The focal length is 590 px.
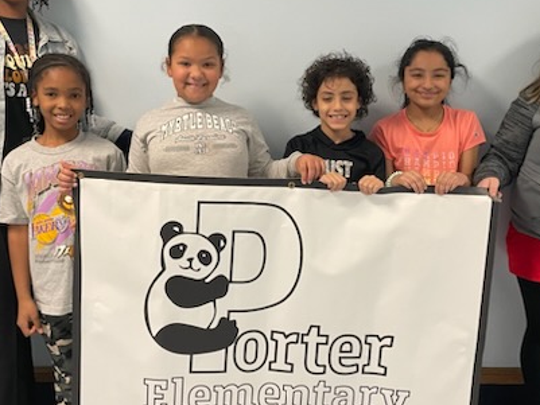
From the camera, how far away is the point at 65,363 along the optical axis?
5.52 feet

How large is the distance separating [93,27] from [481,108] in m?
1.24

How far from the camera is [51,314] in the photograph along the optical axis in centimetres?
160

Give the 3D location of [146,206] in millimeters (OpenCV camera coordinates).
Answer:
(-310, 9, 1475)

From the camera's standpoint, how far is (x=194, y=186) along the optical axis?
1459 millimetres

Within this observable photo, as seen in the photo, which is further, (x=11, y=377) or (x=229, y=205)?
(x=11, y=377)

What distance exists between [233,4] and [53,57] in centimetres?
56

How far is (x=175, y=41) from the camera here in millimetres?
1529

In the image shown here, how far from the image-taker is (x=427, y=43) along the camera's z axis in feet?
5.41

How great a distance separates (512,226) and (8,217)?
1.48 metres

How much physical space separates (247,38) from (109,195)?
0.67m

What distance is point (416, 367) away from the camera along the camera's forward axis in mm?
1564

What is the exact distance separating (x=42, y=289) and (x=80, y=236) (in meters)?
0.22

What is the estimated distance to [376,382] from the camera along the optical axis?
1573mm

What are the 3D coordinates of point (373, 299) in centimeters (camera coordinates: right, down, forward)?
(27, 25, 152)

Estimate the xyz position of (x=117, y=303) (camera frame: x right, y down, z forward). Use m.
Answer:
(-0.39, 0.26, 1.54)

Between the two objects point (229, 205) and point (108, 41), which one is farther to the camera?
point (108, 41)

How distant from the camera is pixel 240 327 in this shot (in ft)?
5.04

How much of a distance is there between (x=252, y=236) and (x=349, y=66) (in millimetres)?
560

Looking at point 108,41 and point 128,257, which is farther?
point 108,41

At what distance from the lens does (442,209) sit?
1467mm
